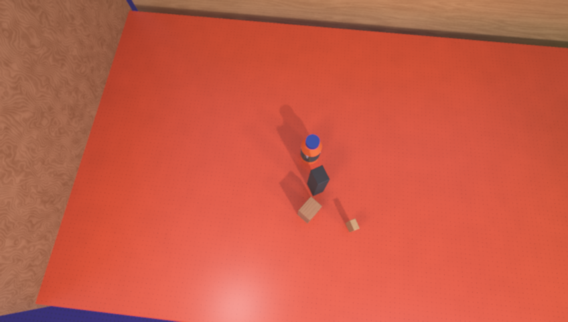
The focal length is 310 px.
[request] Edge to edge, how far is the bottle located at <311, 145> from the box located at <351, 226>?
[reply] 15.4 cm
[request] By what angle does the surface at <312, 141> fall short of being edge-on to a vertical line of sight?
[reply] 90°
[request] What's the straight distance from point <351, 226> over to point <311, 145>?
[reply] 18.8 cm
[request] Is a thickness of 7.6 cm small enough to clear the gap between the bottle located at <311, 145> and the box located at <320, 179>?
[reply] No
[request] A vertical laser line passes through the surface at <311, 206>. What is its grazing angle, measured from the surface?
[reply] 90°
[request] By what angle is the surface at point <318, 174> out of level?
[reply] 1°
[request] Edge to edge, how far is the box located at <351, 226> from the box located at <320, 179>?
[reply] 8.5 cm
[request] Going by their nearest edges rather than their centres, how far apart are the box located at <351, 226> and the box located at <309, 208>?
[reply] 6.4 cm
